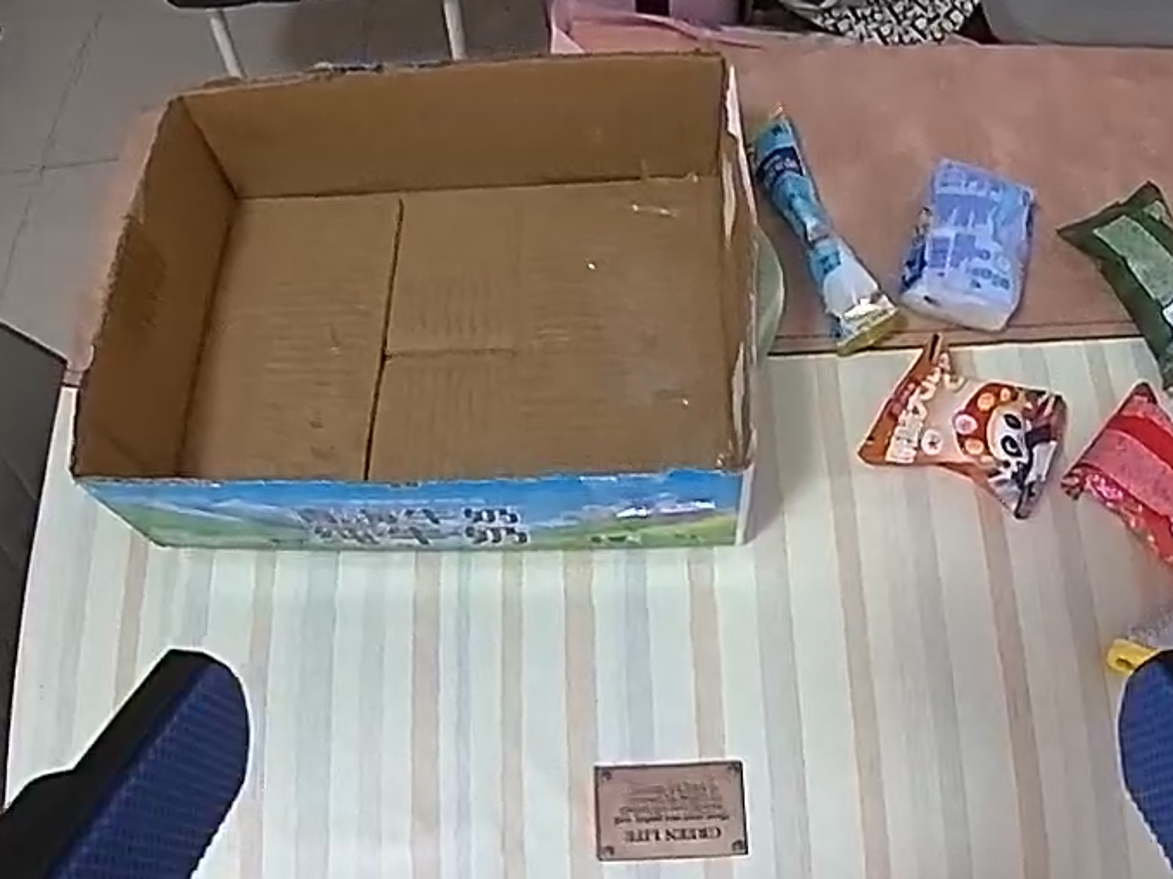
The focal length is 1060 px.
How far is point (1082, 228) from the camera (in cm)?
62.5
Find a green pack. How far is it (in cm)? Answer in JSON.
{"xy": [1163, 284], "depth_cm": 58.5}
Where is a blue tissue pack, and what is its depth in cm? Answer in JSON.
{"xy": [970, 244], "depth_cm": 59.8}
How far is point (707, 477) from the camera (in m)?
0.45
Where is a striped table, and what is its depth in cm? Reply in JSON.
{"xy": [676, 727], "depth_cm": 50.4}
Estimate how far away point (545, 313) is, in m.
0.61
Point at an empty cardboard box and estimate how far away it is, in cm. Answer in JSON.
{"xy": [417, 313], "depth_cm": 61.1}
